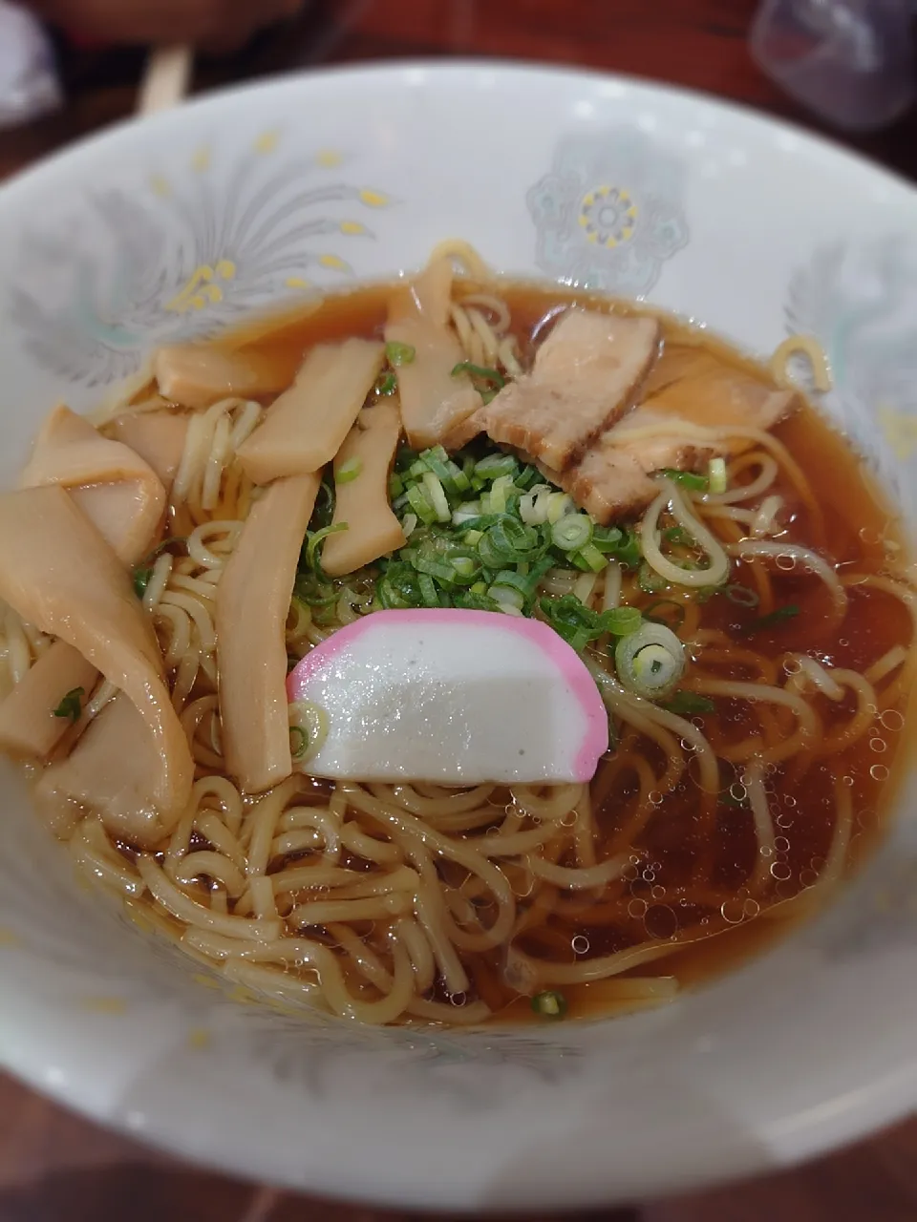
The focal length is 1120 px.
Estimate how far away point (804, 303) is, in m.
0.236
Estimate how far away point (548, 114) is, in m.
0.245
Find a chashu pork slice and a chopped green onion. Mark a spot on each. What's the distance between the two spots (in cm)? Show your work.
Chashu pork slice: pixel (671, 431), depth ≈ 22.6 cm
Chopped green onion: pixel (650, 662), depth ≈ 19.9 cm
Offset across the image ≈ 4.6 cm
Depth offset = 22.6 − 19.9 = 2.7 cm
Distance = √(offset across the image² + depth offset²) = √(4.6² + 2.7²) = 5.3 cm
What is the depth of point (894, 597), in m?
0.215
